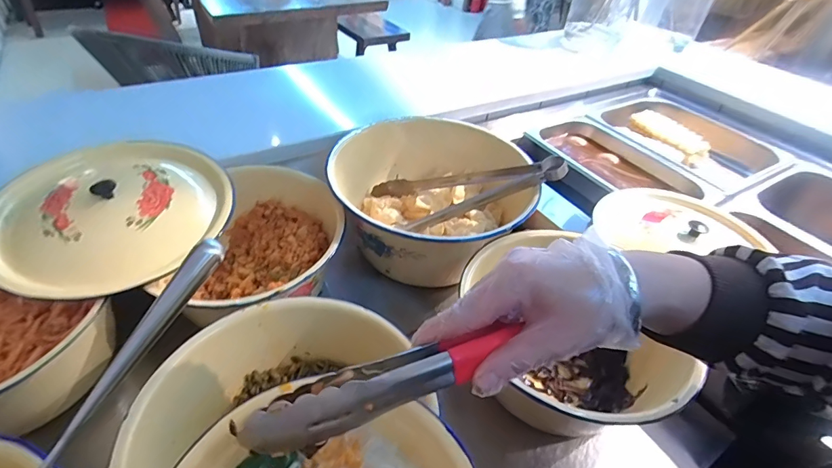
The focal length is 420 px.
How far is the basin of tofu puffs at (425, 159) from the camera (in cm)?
61.7
